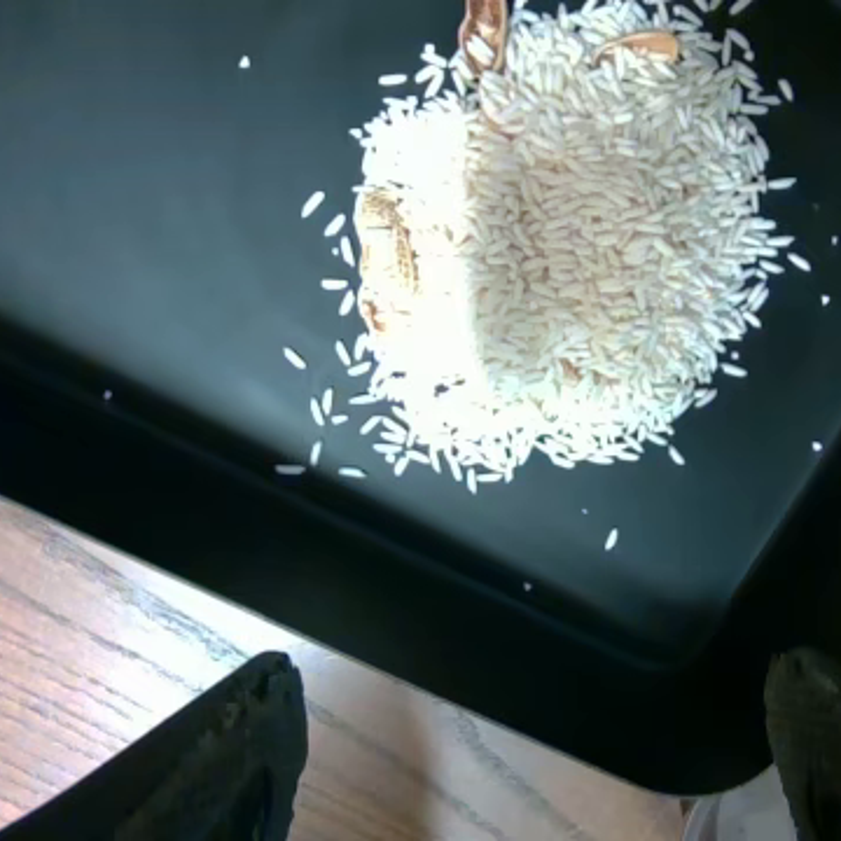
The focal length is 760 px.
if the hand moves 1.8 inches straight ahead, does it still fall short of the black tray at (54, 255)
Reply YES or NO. YES.
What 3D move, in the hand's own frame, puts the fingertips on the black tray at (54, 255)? 11.1 centimeters left, 3.0 centimeters up and 10.4 centimeters forward.
